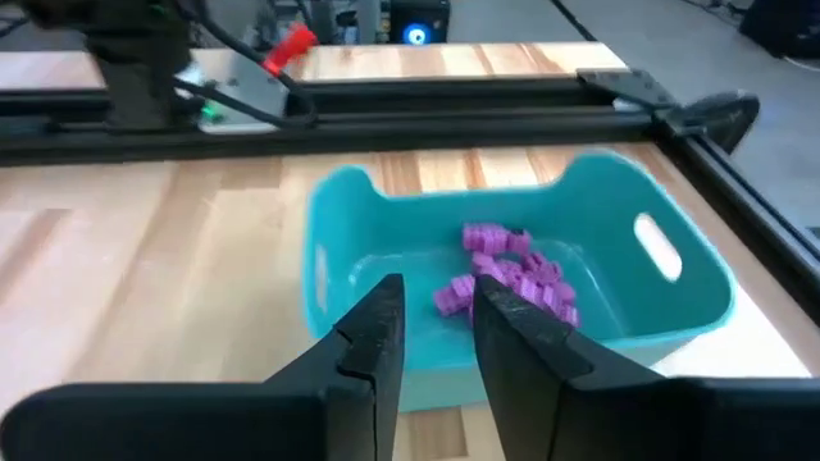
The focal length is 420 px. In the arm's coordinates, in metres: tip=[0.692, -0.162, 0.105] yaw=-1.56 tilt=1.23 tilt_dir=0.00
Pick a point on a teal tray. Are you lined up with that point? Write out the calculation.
Teal tray: pixel (602, 181)
Where the gripper would land if lowered vertically: (433, 377)
Gap right in the picture ≈ 0.088 m
Gap up in the picture ≈ 0.100 m
Picture right, in the arm's axes = (cos(yaw), sin(yaw)) = (cos(-1.56), sin(-1.56)) = (0.011, -1.000)
Picture up, in the arm's axes = (-sin(yaw), cos(yaw)) = (1.000, 0.011)
Move = gap right × picture right + gap up × picture up = 0.088 × (0.011, -1.000) + 0.100 × (1.000, 0.011) = (0.101, -0.087) m
Target = tip + move = (0.692, -0.162) + (0.101, -0.087) = (0.793, -0.249) m
Length of the move = √(0.101² + (-0.087)²) = 0.133 m
Lined up (within 0.02 m)? 0.133 ≥ 0.02, so no
